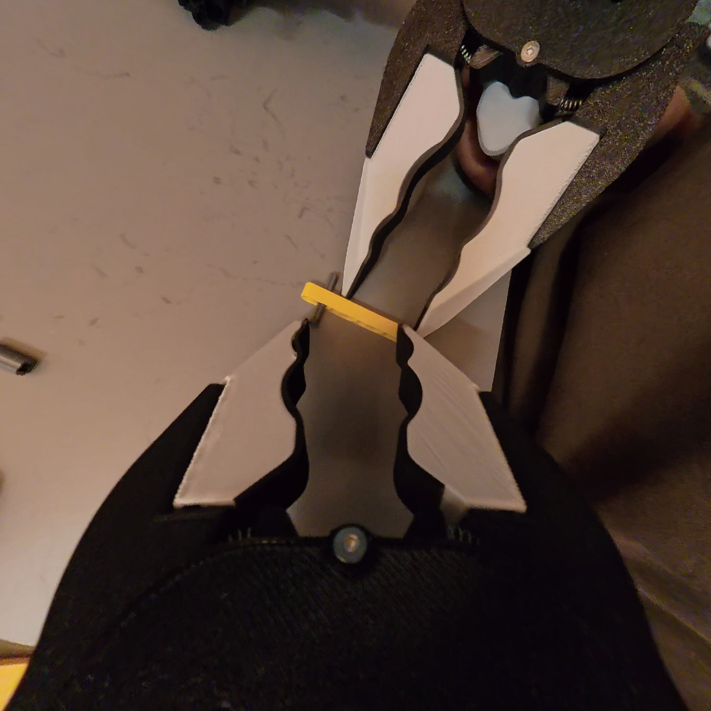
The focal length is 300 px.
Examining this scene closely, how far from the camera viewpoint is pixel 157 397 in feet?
0.44

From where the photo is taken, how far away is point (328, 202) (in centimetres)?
17.3

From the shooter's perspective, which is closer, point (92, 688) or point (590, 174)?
point (92, 688)

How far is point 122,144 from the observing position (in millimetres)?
144

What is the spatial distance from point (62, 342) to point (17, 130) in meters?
0.10

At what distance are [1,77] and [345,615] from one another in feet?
0.79

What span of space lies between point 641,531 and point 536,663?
106 millimetres

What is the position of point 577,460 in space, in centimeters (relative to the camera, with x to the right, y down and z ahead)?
(9.8, 4.6, 13.2)

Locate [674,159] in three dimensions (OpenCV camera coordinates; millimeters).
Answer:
(177, -109, 165)

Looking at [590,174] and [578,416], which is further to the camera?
[578,416]

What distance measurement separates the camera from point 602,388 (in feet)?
0.45

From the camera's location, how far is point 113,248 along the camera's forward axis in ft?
0.45

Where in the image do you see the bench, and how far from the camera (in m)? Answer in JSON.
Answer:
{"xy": [153, 192], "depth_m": 0.145}

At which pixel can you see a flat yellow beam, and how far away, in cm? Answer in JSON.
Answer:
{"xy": [352, 313], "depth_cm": 16.0}

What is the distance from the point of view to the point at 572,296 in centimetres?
17.0

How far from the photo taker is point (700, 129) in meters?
0.16

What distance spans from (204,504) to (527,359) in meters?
0.18

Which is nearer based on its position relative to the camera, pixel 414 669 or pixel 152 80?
pixel 414 669

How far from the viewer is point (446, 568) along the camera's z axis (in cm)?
4.9
